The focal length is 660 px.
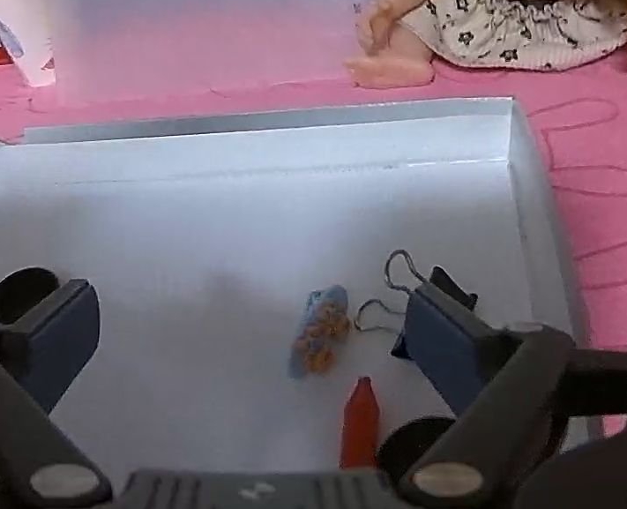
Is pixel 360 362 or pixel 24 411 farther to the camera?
pixel 360 362

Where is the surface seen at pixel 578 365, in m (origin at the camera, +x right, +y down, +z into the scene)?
(0.038, 0.017, 0.089)

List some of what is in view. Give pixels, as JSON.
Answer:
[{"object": "black binder clip", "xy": [451, 287]}]

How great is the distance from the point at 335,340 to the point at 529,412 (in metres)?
0.163

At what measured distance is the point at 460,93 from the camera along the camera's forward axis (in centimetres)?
35.3

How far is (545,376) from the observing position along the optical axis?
3.32 inches

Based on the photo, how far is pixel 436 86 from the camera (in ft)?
1.180

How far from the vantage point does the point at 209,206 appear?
301mm

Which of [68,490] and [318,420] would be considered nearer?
[68,490]

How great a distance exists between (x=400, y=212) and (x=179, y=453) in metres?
0.136

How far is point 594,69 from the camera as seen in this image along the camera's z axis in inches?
13.73

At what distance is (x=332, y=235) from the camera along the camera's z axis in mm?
276

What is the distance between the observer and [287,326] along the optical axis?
246mm

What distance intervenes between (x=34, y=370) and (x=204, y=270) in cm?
16.9

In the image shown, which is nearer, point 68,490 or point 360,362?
point 68,490

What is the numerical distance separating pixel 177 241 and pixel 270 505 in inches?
9.35

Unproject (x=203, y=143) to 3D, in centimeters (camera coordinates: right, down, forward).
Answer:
(-5.3, -5.3, 31.1)

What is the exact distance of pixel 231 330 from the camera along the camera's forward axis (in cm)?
24.8
